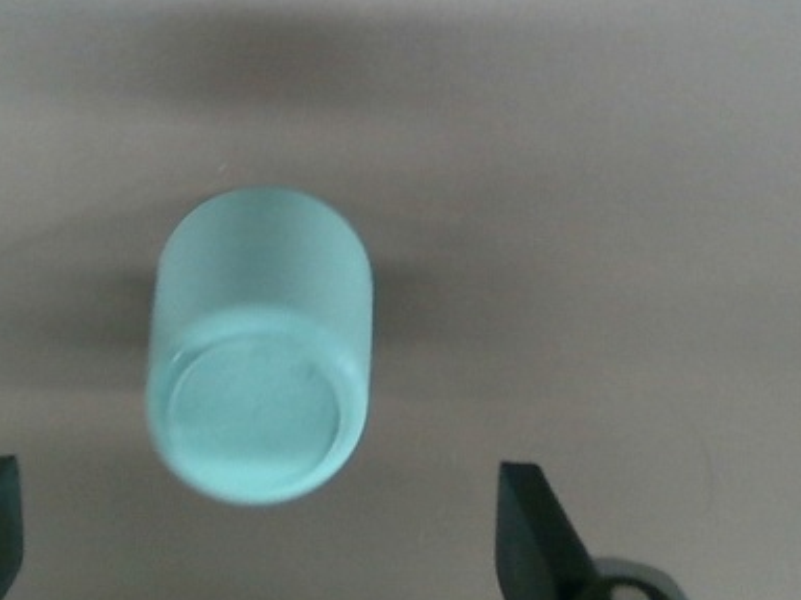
- Quick check: the light blue cup seen at x=262, y=300 wider than 10 centimetres? Reply YES or NO.
- NO.
